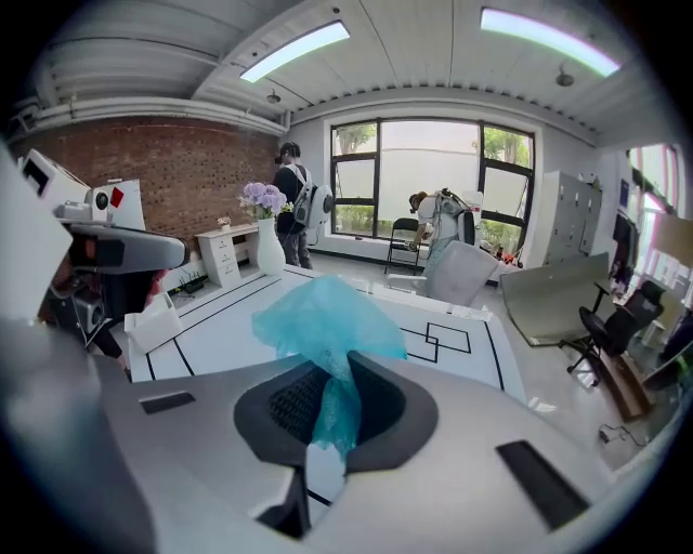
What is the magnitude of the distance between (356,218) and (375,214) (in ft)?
1.312

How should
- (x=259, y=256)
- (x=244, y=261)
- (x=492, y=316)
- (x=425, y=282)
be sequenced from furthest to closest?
(x=244, y=261)
(x=425, y=282)
(x=259, y=256)
(x=492, y=316)

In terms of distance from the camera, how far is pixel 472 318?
350 millimetres

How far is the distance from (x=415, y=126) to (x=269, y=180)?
9.428ft

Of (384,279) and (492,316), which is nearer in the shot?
(492,316)

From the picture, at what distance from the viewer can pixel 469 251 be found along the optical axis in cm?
77.9

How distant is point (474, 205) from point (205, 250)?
3720 mm

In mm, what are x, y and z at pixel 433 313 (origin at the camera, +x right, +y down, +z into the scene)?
(237, 109, 382)

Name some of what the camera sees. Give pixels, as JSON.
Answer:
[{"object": "bag", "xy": [326, 316]}]

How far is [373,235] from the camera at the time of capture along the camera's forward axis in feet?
9.972

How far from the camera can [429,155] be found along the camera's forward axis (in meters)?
2.140

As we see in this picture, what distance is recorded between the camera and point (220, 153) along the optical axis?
6.299ft

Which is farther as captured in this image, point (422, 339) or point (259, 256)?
point (259, 256)

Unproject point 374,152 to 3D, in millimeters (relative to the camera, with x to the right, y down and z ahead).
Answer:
(572, -2093, 2476)

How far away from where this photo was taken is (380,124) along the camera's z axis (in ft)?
7.292

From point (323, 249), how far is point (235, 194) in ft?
6.450

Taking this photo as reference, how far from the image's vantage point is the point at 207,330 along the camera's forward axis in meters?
0.306

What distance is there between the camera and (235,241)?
258.4 centimetres
